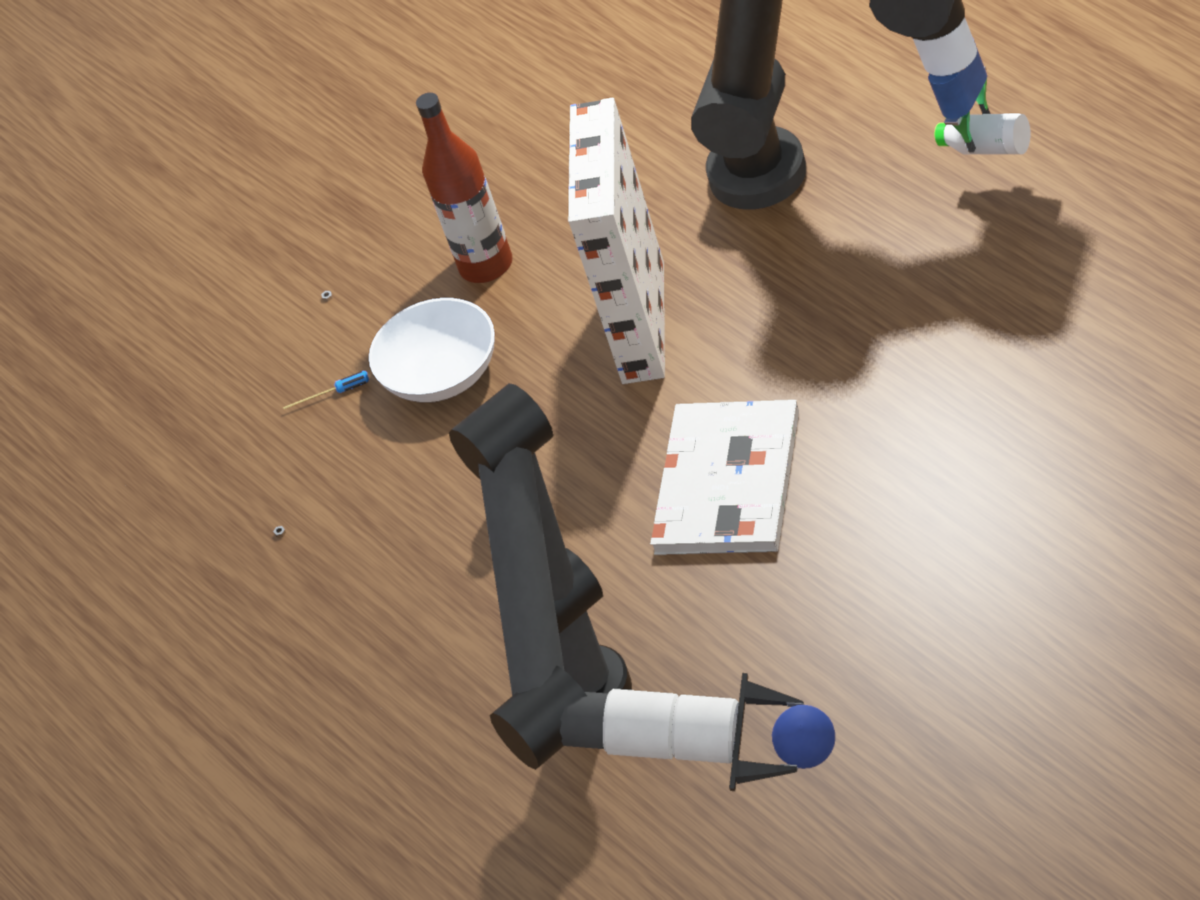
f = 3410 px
- Report the depth value at the ball at [803, 736]. [feet] Just the number.
= 11.6
- At what distance from the camera does the screwdriver at [342, 385] appear? [feet] Just the number.
= 14.7
- Please give distance of the point at [763, 772] from the box at [616, 240]. [feet] Just the number.
= 2.9
